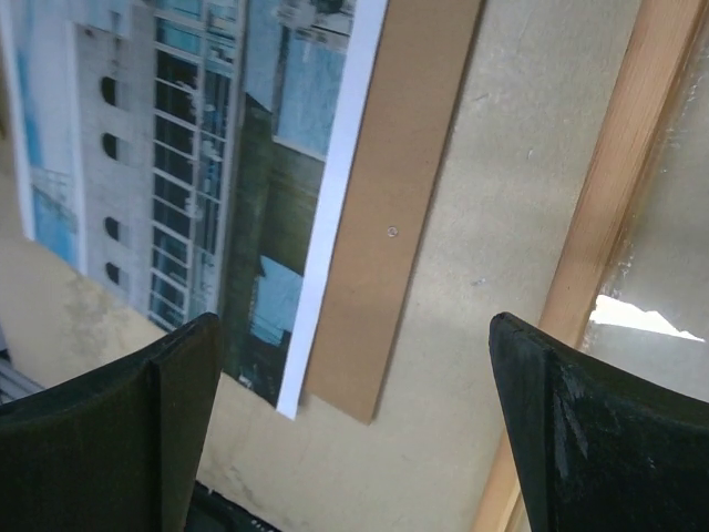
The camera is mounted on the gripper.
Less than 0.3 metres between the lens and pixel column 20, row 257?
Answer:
no
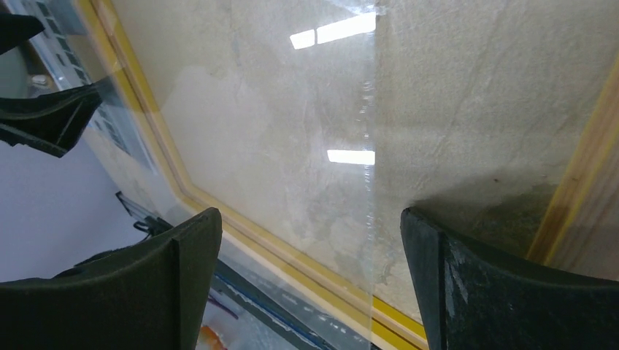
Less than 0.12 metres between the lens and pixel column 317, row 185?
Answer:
no
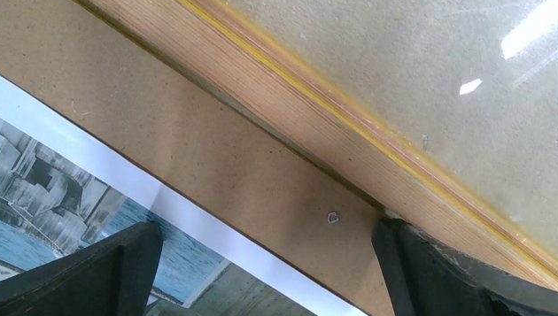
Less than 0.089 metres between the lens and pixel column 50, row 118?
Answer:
no
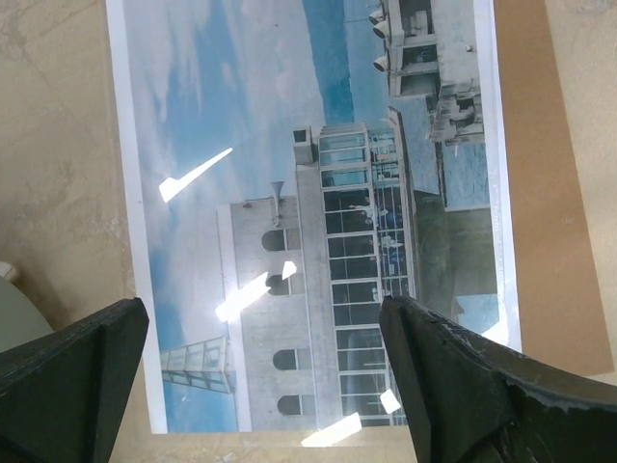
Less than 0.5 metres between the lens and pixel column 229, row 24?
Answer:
yes
